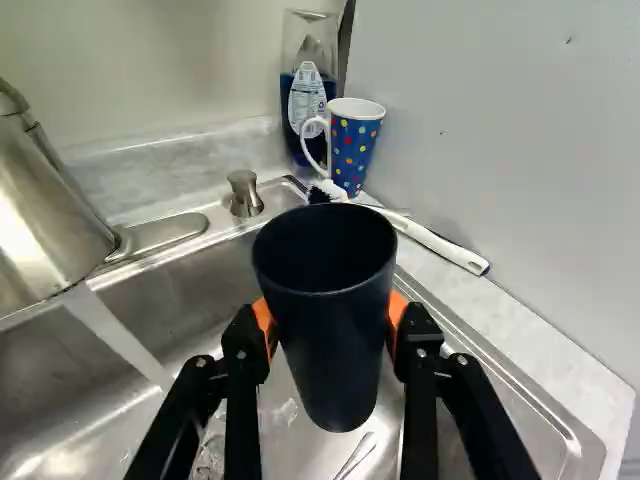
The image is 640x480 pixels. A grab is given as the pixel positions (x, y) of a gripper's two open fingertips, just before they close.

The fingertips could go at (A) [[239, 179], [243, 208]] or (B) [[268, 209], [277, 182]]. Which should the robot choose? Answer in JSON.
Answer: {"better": "A", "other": "misses"}

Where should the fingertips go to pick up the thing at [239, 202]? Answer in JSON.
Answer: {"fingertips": [[223, 196], [264, 192]]}

